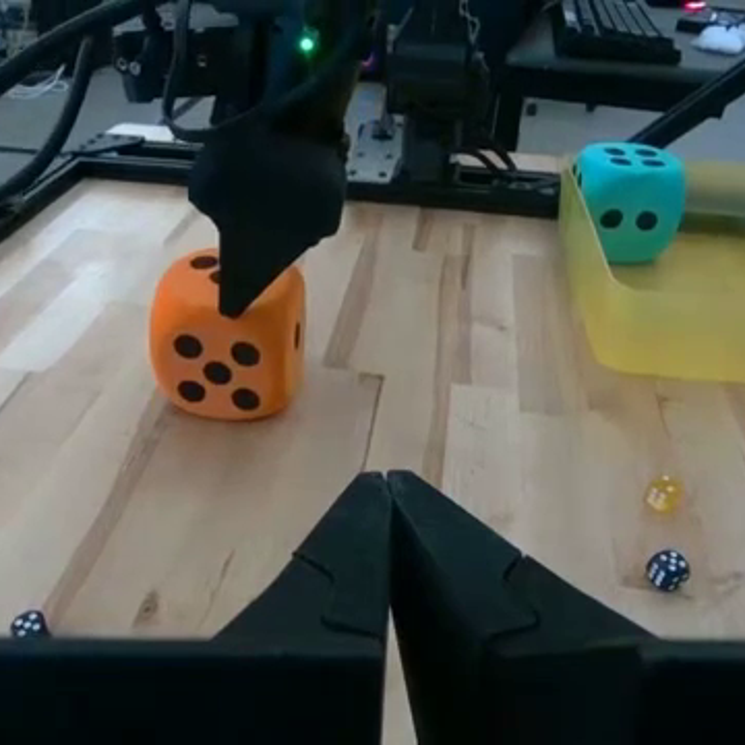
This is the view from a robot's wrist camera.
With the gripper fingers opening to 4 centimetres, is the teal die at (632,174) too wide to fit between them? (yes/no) Yes
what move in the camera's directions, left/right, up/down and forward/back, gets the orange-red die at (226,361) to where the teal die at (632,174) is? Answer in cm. 29.7 centimetres right, 15.0 centimetres up, 14.6 centimetres forward
